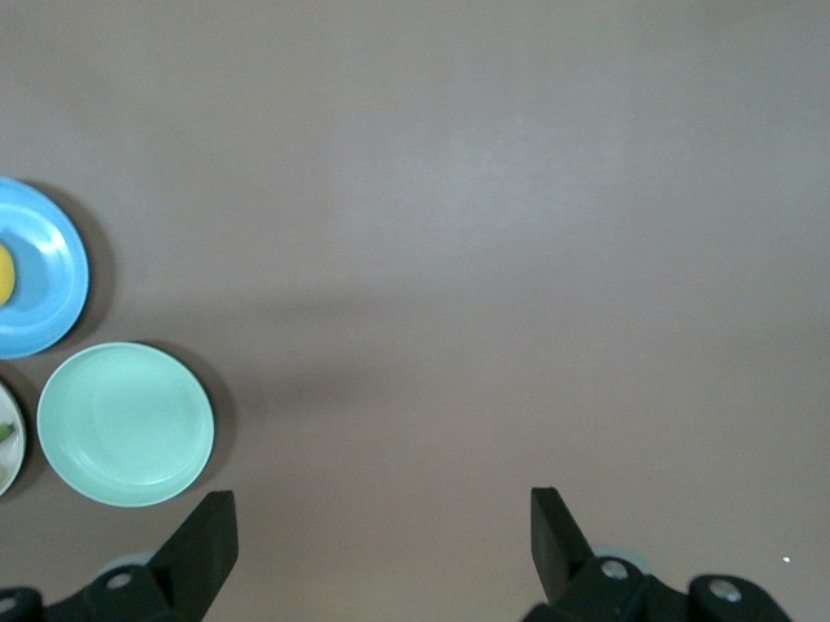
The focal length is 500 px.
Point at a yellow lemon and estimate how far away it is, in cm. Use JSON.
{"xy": [7, 266], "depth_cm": 52.9}
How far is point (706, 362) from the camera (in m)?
0.61
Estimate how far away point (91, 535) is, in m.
0.61
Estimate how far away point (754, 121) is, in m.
0.57
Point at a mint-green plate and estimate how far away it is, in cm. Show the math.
Position in the image: (125, 417)
Endpoints: (38, 424), (213, 424)
Apparent span = 213 − 38 = 175 px
True span ≈ 19.3 cm
Depth = focal length × true span ÷ apparent span = 500 × 19.3 ÷ 175 = 55.1 cm
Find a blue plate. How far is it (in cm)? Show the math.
Position in the image: (42, 239)
Endpoints: (44, 196), (44, 349)
Apparent span = 349 − 196 = 153 px
True span ≈ 16.7 cm
Depth = focal length × true span ÷ apparent span = 500 × 16.7 ÷ 153 = 54.6 cm
